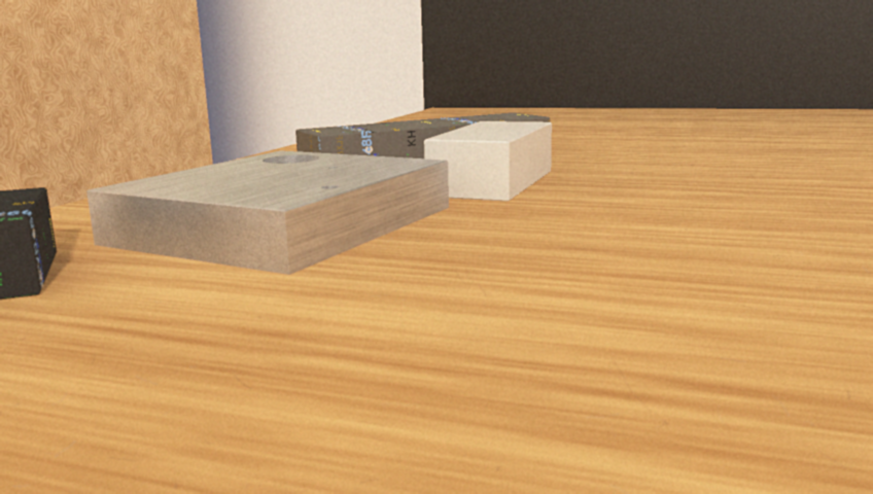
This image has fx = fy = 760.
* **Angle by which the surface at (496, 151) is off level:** 90 degrees
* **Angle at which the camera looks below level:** 15 degrees
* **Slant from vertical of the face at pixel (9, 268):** 0 degrees
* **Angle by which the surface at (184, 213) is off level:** 90 degrees
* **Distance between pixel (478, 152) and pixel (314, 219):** 13.4cm
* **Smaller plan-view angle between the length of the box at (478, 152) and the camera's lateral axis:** 69 degrees
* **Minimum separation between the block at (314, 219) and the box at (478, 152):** 1.9cm
